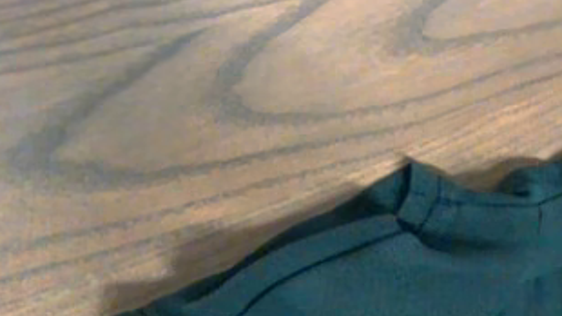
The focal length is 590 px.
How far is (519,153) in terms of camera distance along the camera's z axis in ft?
1.00

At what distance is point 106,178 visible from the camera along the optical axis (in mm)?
283

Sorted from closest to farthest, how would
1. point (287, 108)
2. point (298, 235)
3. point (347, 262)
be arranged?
point (347, 262)
point (298, 235)
point (287, 108)

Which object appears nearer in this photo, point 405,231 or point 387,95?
point 405,231

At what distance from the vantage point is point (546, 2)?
339mm

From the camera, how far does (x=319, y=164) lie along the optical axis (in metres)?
0.29

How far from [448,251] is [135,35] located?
188mm

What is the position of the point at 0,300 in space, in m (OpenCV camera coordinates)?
(-0.120, 0.062, 0.262)

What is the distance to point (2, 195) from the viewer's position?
27.7 centimetres

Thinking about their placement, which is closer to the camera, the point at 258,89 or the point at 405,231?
the point at 405,231

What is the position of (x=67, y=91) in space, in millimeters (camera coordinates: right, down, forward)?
(-101, -31, 296)

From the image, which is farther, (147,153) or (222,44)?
(222,44)

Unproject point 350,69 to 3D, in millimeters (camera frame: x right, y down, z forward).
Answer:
(37, -46, 313)

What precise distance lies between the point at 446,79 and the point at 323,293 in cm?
14.1

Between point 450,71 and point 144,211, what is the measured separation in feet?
0.58

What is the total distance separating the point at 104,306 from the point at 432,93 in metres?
0.19

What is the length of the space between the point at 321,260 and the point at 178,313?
0.210ft

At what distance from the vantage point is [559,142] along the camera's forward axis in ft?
1.01

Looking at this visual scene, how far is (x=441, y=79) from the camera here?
0.32 metres

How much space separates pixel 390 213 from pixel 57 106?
0.549 ft

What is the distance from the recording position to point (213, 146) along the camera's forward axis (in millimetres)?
293

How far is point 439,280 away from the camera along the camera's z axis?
256mm

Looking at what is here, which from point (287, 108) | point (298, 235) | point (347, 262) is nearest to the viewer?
point (347, 262)
